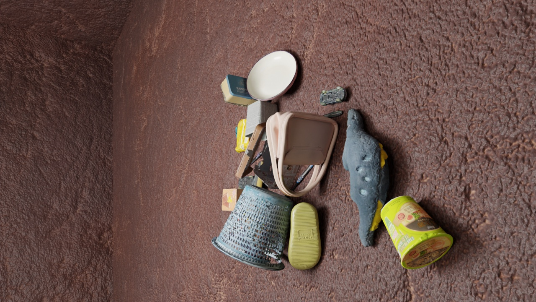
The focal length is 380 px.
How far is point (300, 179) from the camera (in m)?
1.156
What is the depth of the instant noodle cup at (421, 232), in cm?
80.3
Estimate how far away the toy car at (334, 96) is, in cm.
107.7
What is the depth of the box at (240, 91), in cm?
133.1
